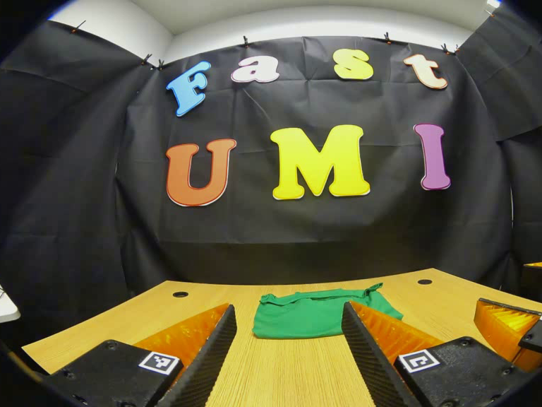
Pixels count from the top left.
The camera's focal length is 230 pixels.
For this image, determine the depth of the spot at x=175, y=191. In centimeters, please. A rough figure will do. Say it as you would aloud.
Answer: eighty-three centimetres
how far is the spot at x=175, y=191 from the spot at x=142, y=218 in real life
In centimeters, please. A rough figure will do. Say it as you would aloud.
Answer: nineteen centimetres
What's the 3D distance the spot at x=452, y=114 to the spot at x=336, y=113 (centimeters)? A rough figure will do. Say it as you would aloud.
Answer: fifty-five centimetres
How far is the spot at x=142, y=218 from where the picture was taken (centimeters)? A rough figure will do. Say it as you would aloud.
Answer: eighty-one centimetres
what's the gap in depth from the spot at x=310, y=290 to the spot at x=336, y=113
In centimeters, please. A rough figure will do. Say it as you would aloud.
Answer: twelve centimetres
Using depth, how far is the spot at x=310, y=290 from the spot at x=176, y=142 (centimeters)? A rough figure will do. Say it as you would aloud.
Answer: eighty-four centimetres
